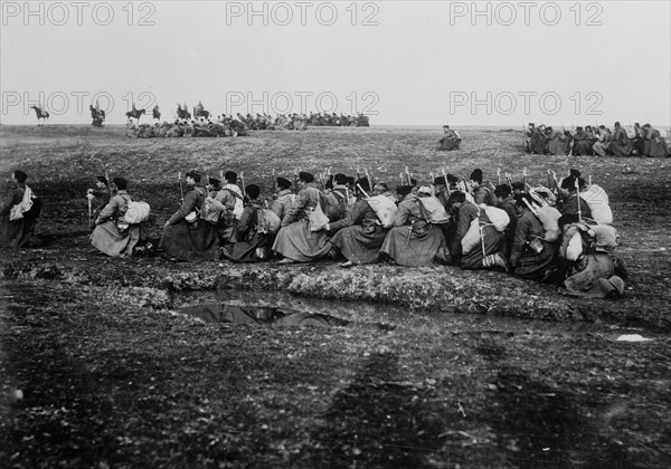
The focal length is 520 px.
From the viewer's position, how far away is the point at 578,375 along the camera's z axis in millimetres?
5238

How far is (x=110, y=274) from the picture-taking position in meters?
9.06

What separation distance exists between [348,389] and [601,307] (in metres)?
4.28

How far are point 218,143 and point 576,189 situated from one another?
715 inches

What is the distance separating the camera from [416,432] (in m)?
4.18

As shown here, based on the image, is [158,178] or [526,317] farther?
[158,178]

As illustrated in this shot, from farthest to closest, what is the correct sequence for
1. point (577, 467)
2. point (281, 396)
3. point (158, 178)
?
1. point (158, 178)
2. point (281, 396)
3. point (577, 467)

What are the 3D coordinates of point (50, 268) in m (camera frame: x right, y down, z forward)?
(-5.03, 0.60, 9.26)

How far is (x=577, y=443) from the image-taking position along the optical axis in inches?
161

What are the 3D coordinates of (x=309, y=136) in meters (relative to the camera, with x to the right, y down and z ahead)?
(-1.29, -4.82, 25.78)

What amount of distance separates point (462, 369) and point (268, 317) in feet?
10.2

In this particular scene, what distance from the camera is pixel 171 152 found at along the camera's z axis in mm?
22203

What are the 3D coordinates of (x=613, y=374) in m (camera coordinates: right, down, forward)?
(2.80, 1.41, 5.27)

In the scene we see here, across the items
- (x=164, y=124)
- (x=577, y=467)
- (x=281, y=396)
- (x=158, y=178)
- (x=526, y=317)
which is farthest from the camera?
(x=164, y=124)

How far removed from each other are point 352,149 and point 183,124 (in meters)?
11.3

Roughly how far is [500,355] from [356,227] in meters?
4.34

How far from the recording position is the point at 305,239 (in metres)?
9.83

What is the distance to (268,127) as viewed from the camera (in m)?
34.6

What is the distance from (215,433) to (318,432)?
811mm

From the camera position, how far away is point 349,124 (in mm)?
42812

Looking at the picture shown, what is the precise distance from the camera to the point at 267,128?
34.5 meters

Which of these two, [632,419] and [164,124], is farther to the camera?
[164,124]
